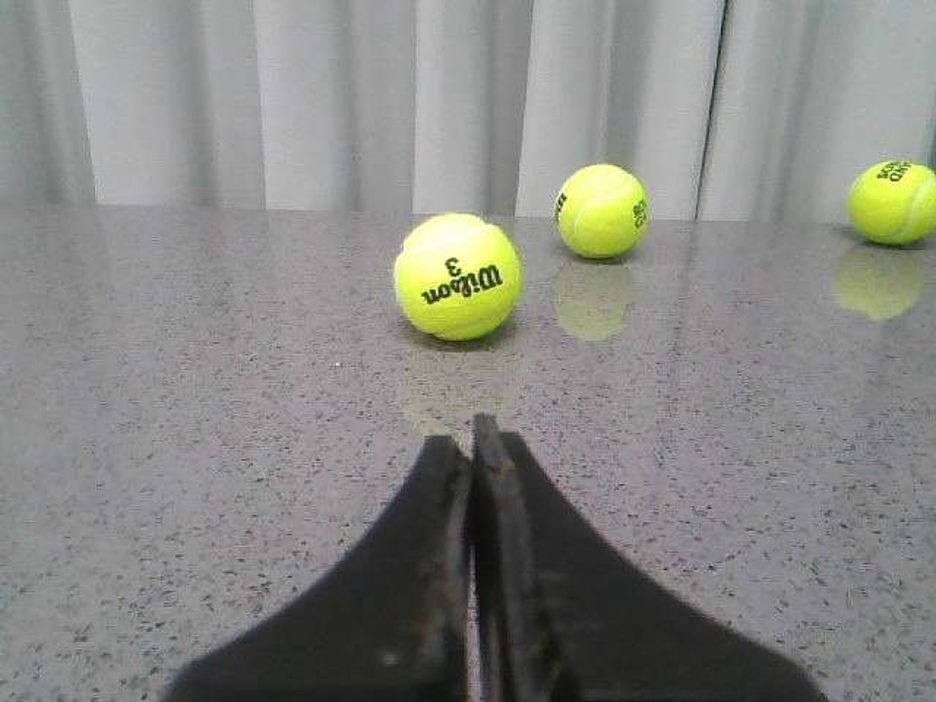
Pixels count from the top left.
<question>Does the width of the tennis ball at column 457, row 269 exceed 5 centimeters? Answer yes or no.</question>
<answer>yes</answer>
